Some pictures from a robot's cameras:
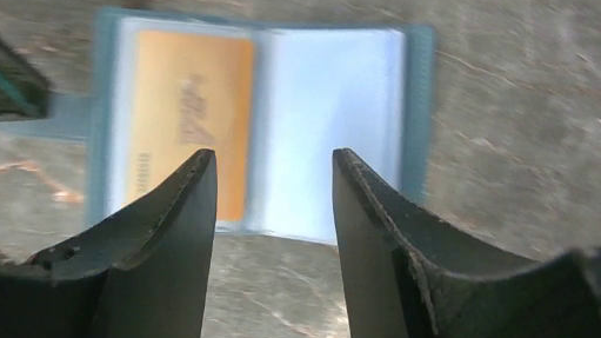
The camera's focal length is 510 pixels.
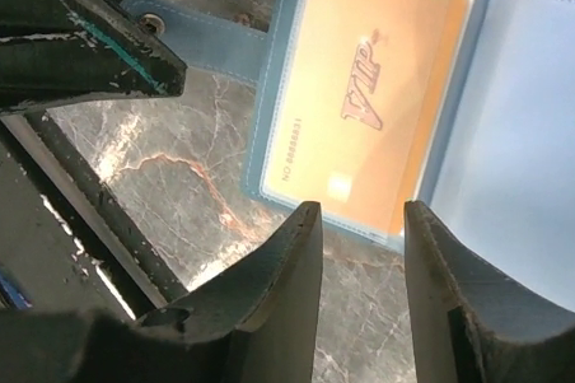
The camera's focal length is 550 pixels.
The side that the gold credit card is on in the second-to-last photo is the left.
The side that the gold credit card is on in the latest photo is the right.
